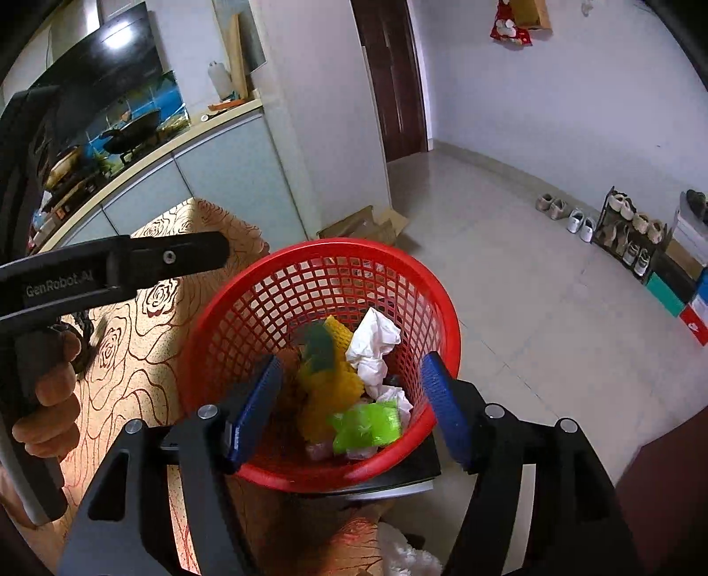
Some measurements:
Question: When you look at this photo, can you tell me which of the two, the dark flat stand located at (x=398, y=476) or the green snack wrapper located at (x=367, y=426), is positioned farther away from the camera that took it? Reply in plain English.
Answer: Between the dark flat stand located at (x=398, y=476) and the green snack wrapper located at (x=367, y=426), the one lying at greater depth is the dark flat stand.

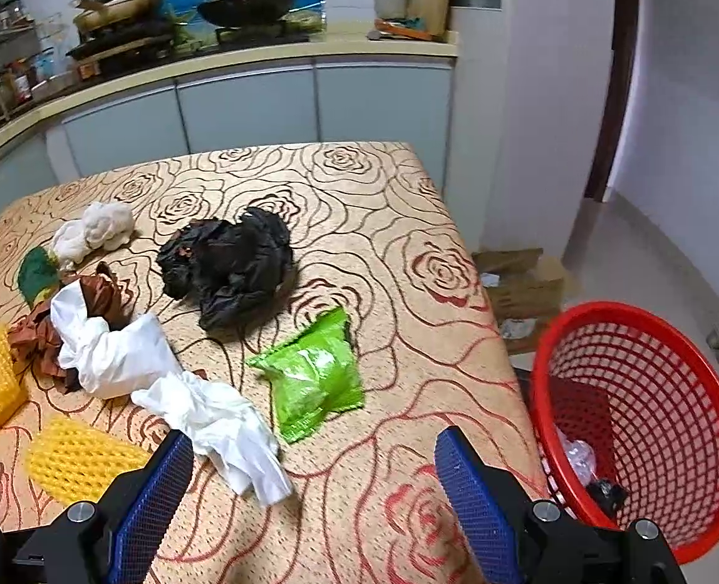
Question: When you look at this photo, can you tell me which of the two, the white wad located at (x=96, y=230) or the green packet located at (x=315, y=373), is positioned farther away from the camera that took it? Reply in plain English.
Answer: Between the white wad located at (x=96, y=230) and the green packet located at (x=315, y=373), the one lying at greater depth is the white wad.

